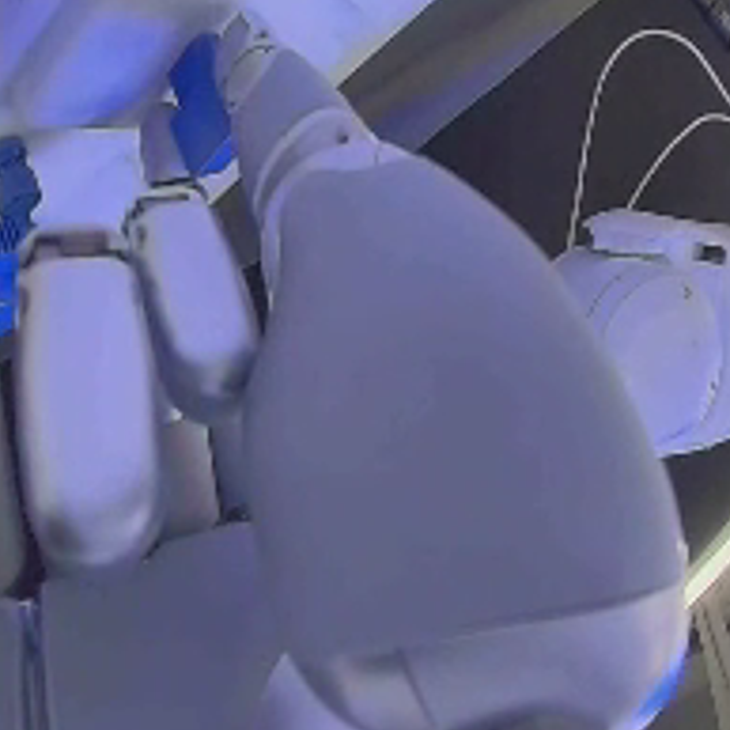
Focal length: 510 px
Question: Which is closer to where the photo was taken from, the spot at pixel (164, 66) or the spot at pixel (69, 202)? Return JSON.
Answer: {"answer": "spot at pixel (164, 66)"}

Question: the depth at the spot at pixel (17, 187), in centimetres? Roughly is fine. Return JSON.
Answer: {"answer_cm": 11}

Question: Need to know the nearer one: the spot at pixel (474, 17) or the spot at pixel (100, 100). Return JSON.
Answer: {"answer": "spot at pixel (100, 100)"}

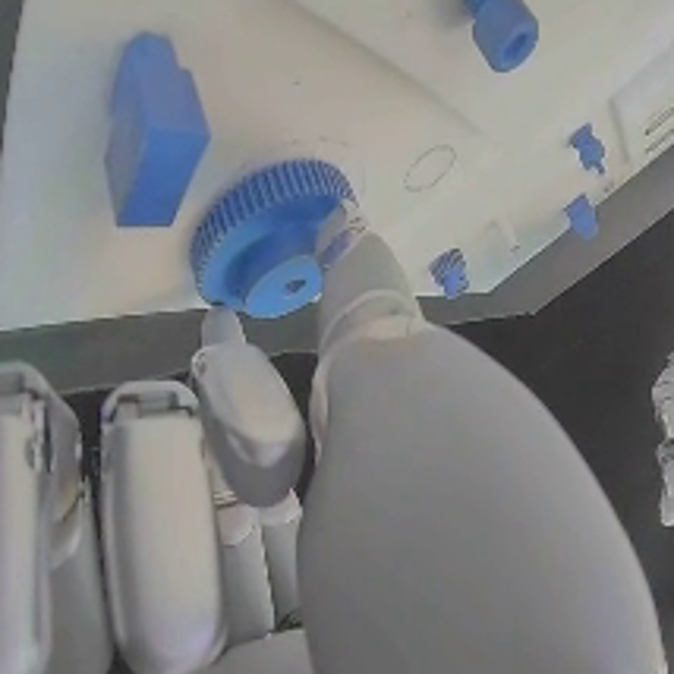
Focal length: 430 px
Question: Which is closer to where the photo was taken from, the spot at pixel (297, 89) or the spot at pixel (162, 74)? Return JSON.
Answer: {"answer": "spot at pixel (162, 74)"}

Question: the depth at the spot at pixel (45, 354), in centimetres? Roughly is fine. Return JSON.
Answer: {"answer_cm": 15}

